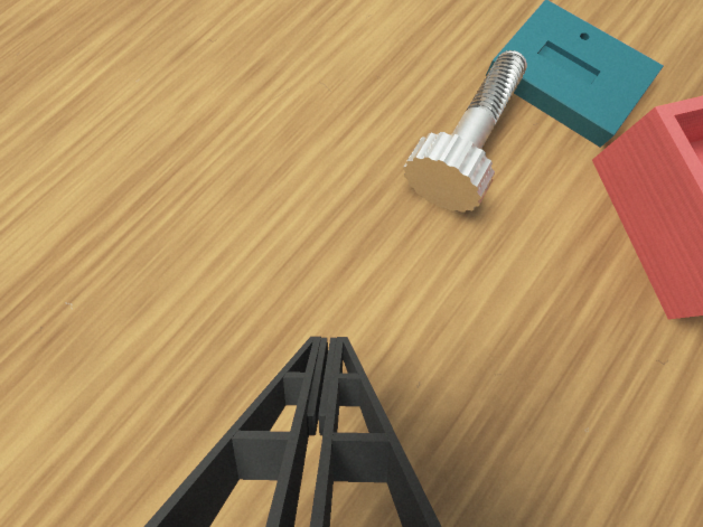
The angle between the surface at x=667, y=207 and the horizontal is 90 deg.
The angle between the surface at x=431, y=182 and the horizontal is 90 deg.
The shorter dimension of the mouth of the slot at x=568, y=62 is 0.011 meters.
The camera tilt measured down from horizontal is 76 deg.
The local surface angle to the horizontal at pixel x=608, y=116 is 0 deg.
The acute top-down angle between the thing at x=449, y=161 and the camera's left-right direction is 59 deg.
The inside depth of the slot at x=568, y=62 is 0.003 meters.
